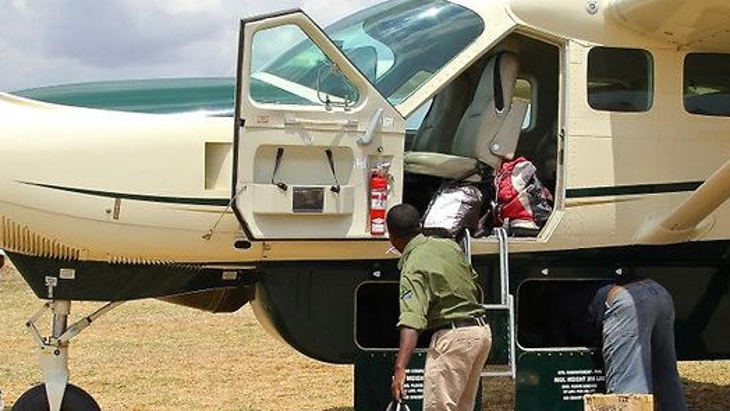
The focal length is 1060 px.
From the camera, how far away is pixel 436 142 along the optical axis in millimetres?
7638

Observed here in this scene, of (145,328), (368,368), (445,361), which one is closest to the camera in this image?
(445,361)

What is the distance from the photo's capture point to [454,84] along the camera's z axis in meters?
7.53

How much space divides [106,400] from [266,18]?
4.47 meters

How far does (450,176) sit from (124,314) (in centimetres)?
1030

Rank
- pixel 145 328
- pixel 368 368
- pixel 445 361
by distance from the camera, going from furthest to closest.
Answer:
pixel 145 328 > pixel 368 368 > pixel 445 361

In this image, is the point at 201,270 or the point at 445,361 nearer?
the point at 445,361

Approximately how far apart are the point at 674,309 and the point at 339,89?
9.02 feet

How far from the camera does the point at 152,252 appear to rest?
6.32 meters

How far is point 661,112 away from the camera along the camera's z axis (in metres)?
6.94

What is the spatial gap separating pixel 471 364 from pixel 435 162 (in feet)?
5.42

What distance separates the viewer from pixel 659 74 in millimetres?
6949

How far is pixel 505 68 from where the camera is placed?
7071 millimetres

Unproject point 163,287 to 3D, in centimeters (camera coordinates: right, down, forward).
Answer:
(-127, 52, 667)

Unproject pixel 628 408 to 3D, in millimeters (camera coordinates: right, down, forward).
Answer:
(1408, 1087, 5689)

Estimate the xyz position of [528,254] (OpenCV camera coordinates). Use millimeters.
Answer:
(1048, 314, 6842)

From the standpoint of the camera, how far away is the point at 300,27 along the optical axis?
6140 mm

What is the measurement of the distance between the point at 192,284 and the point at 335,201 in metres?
1.16

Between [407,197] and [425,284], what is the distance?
5.66 ft

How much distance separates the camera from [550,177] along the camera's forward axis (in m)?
7.52

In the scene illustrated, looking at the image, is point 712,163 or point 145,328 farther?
point 145,328

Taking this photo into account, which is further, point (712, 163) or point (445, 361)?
point (712, 163)

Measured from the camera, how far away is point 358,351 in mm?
6674
